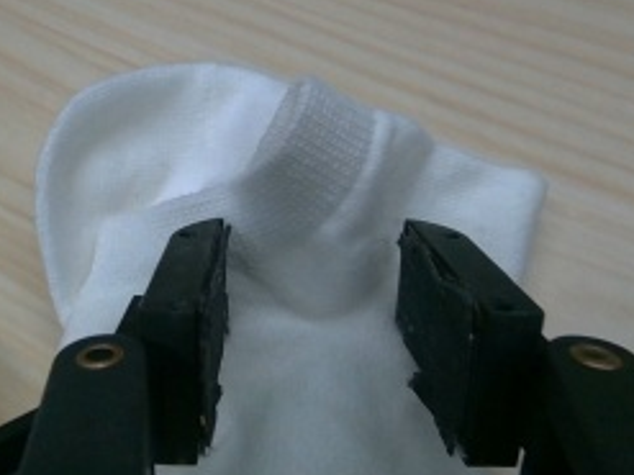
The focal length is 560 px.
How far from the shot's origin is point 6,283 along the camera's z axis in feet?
0.374

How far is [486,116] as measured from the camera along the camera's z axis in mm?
141

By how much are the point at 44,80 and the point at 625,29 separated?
15.5 centimetres

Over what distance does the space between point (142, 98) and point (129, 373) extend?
0.071 metres

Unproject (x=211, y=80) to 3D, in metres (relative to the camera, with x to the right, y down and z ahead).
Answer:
(-0.023, -0.034, 0.118)

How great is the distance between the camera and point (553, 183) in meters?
0.133

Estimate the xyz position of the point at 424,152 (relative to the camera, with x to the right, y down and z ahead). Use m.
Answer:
(0.021, -0.017, 0.113)

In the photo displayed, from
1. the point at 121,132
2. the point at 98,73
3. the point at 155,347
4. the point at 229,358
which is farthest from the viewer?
the point at 98,73

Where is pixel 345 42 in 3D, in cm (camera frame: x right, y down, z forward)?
(0.7, -5.2, 15.0)

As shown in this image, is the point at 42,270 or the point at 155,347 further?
the point at 42,270

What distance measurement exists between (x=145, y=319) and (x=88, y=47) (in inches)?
4.13

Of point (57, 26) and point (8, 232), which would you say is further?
point (57, 26)

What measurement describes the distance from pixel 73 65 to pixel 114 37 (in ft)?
0.046

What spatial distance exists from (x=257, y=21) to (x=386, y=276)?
0.287 ft

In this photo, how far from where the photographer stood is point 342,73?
0.145m

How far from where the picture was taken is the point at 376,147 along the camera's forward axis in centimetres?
10.4

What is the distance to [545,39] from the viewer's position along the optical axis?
15.4 cm

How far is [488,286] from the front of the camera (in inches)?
3.06

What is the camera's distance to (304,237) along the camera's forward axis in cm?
10.0

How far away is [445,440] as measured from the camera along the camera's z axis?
81 mm

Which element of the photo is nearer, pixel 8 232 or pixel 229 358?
pixel 229 358

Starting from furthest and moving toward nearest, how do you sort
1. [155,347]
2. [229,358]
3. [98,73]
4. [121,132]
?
1. [98,73]
2. [121,132]
3. [229,358]
4. [155,347]

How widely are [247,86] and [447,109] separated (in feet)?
0.171
